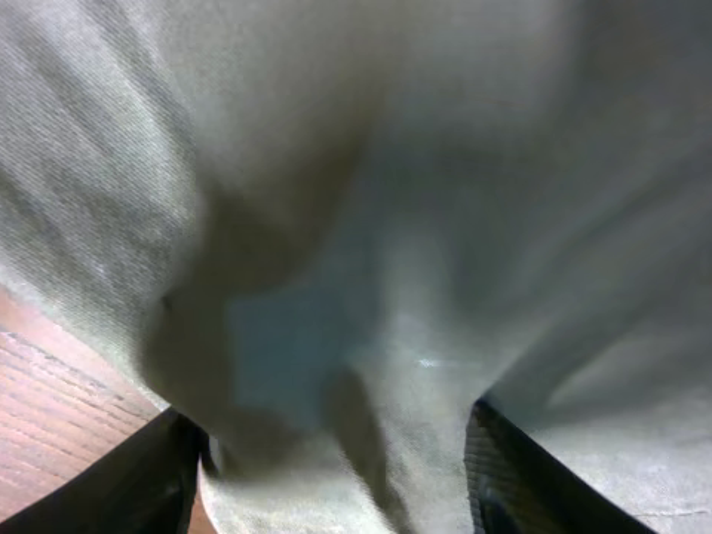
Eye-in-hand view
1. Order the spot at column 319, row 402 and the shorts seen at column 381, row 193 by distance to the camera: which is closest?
shorts seen at column 381, row 193
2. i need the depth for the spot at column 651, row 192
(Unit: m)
0.067
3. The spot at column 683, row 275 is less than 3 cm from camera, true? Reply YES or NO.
NO.
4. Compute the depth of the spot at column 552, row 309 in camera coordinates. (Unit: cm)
7.9
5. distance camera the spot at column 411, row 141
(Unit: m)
0.064
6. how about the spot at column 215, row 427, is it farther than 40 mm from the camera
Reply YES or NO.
YES.
